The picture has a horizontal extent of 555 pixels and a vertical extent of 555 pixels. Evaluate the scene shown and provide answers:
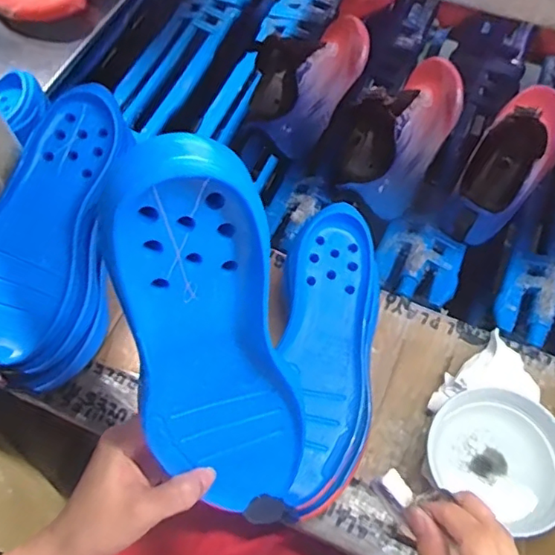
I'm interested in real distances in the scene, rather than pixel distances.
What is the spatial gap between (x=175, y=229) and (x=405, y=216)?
44.1 centimetres

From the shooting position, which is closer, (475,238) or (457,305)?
(475,238)

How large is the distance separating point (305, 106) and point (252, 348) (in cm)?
43.1

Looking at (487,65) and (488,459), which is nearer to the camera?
(488,459)

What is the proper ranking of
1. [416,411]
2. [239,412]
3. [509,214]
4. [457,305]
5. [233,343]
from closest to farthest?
1. [233,343]
2. [239,412]
3. [416,411]
4. [509,214]
5. [457,305]

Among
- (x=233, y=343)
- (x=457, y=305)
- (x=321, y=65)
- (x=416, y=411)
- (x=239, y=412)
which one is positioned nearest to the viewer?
(x=233, y=343)

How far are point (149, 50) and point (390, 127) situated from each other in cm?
40.3

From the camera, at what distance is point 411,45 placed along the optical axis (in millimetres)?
794

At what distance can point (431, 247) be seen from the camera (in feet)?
2.052

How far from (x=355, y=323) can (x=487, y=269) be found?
1.162ft

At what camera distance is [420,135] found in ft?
2.105

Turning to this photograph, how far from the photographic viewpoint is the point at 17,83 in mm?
588

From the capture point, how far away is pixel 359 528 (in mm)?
465

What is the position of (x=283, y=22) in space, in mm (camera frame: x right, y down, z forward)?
(9, -375, 812)

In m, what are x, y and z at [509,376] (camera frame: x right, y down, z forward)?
(0.205, 0.087, 0.489)

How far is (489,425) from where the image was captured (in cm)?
46.3

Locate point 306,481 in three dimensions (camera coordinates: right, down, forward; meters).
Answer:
(0.023, 0.163, 0.440)

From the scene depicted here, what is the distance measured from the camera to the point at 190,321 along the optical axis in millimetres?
298

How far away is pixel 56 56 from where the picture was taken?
727 mm

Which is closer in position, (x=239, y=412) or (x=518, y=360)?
(x=239, y=412)

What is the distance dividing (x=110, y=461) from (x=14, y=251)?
0.802 ft

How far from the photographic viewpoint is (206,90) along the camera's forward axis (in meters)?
0.782

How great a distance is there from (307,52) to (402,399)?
445 mm
